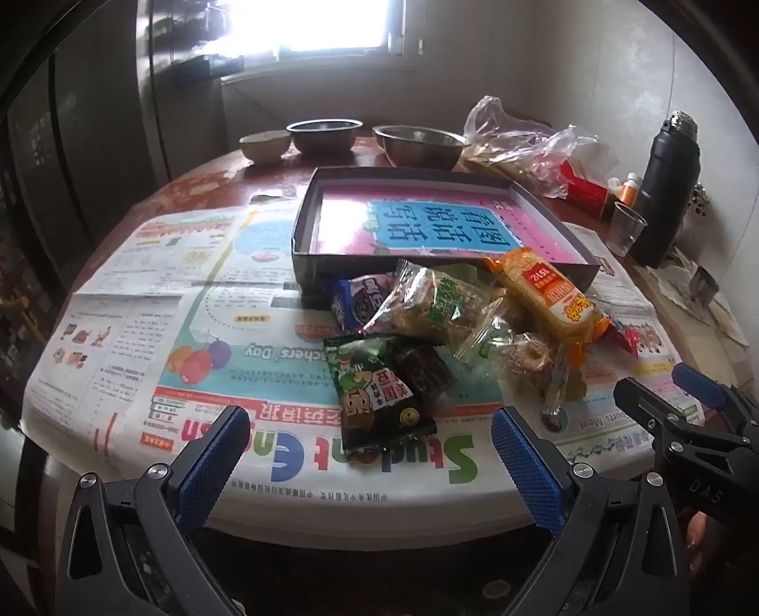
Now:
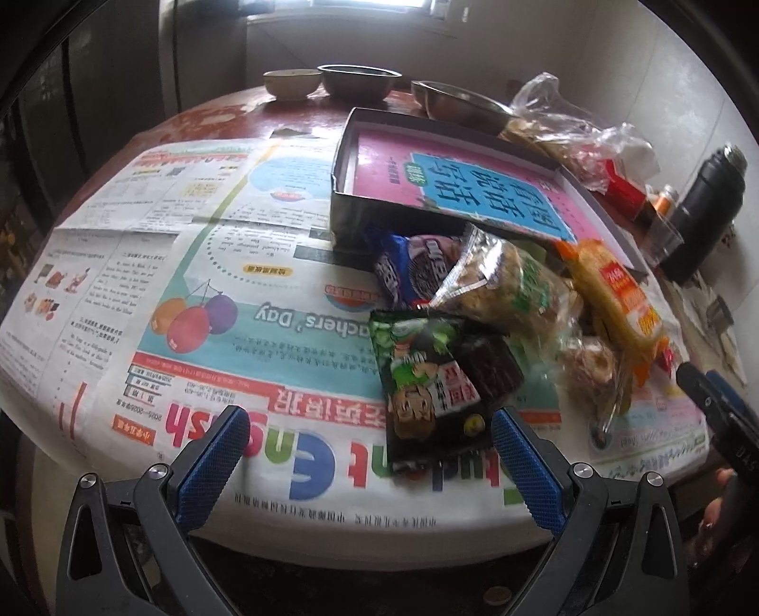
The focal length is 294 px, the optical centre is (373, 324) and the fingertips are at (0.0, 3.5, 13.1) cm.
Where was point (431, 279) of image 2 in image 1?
[370, 309]
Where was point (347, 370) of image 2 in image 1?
[313, 386]
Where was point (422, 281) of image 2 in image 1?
[363, 312]
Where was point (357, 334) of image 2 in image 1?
[320, 359]
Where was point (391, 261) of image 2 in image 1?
[339, 300]
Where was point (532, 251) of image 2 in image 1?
[459, 271]
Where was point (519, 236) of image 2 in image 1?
[453, 260]
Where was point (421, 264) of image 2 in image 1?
[361, 299]
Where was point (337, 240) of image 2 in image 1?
[303, 289]
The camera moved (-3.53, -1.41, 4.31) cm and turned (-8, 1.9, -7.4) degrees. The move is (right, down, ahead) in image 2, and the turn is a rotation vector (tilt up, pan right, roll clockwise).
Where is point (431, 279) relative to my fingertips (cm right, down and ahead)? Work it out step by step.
In image 1: (370, 309)
Lens distortion: small
Without the rotation = (370, 309) rotated by (8, -1.9, 7.4) degrees = (365, 266)
Parallax in x = 365 - 431 = -66 px
Pixels from centre = 365 - 373 = -8 px
Depth = (focal length · move right - pixels from centre · move ahead) / parallax = (294 · (-3.53) - (-8) · 4.31) / (-66) = (-1037.82 - (-34.48)) / (-66) = -1003.34 / (-66) = 15.2 cm
Right of the camera = (x - centre x) · depth / focal length = (431 - 373) · 15.2 / 294 = 3.0 cm
Down from the camera = (y - centre y) · depth / focal length = (279 - 324) · 15.2 / 294 = -2.3 cm
From the fingertips = (right, down, depth) - fingertips = (3.0, -2.3, 15.2) - (0.0, 3.5, 13.1) = (3.0, -5.8, 2.1) cm
Between the fingers? no
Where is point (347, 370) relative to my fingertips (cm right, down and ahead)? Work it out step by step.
In image 1: (313, 386)
Lens distortion: small
Without the rotation = (313, 386) rotated by (8, -1.9, 7.4) degrees = (299, 336)
Parallax in x = 299 - 347 = -48 px
Pixels from centre = 299 - 373 = -74 px
Depth = (focal length · move right - pixels from centre · move ahead) / parallax = (294 · (-3.53) - (-74) · 4.31) / (-48) = (-1037.82 - (-318.94)) / (-48) = -718.88 / (-48) = 15.0 cm
Right of the camera = (x - centre x) · depth / focal length = (347 - 373) · 15.0 / 294 = -1.3 cm
Down from the camera = (y - centre y) · depth / focal length = (370 - 324) · 15.0 / 294 = 2.3 cm
From the fingertips = (right, down, depth) - fingertips = (-1.3, 2.3, 15.0) - (0.0, 3.5, 13.1) = (-1.3, -1.2, 1.9) cm
Between the fingers? no
